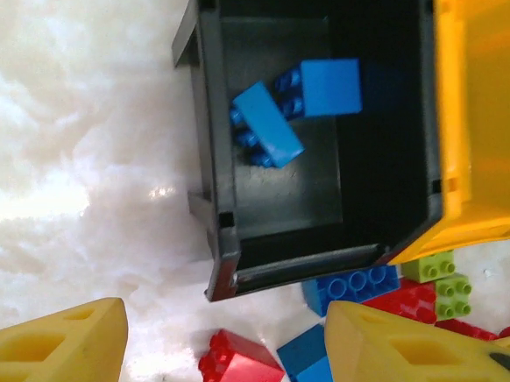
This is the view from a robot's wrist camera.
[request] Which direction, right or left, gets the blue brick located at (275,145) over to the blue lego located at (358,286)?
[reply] right
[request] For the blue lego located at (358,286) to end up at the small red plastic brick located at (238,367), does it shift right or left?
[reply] left
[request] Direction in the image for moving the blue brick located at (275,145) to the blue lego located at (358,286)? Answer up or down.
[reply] down
